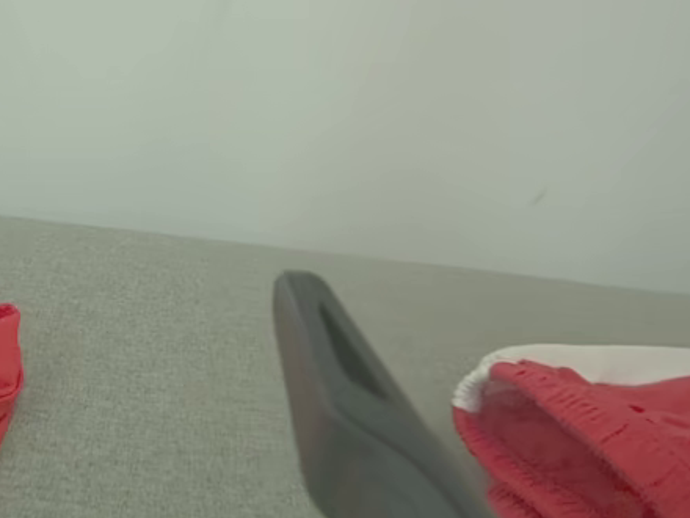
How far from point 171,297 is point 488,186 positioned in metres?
0.34

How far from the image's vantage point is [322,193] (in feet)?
2.06

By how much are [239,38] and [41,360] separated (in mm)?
336

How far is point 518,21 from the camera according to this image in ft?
1.98

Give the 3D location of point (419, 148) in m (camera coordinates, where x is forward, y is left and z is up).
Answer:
(0.627, -0.053, 0.084)

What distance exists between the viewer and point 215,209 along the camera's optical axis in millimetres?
615

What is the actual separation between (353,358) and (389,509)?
21mm

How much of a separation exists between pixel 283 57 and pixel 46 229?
233 millimetres

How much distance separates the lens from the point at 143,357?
1.057ft

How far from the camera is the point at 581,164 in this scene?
65.7cm

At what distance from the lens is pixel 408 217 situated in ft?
2.13

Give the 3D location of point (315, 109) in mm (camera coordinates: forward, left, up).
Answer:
(598, 22, 112)

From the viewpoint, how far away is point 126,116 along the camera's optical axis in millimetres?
571

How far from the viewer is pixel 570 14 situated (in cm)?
60.8

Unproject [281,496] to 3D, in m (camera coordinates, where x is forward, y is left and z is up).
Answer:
(0.268, 0.021, -0.082)

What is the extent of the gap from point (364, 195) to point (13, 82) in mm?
287

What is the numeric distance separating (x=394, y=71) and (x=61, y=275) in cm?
31.8

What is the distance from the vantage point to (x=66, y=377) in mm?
296
